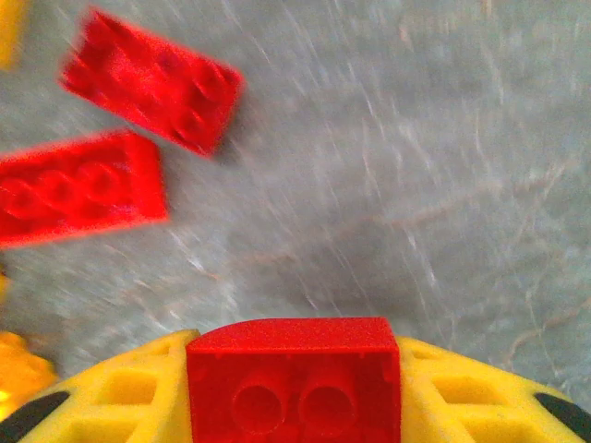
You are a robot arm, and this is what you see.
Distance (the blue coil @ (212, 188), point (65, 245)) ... not in view
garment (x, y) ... not in view
